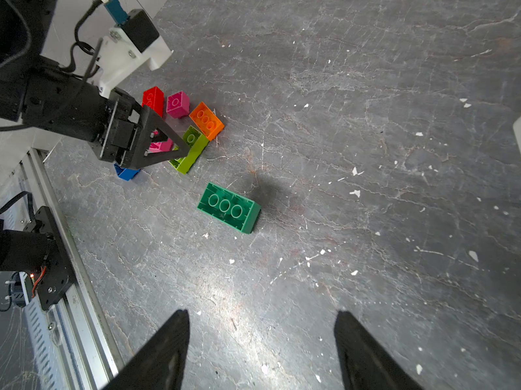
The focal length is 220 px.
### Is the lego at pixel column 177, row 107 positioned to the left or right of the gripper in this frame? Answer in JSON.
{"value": "left"}

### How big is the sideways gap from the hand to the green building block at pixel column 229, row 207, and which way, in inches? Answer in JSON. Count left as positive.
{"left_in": 1.7}

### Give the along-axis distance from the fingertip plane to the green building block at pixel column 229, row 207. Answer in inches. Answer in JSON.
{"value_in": 6.0}

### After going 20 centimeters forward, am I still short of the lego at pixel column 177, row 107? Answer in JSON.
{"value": true}

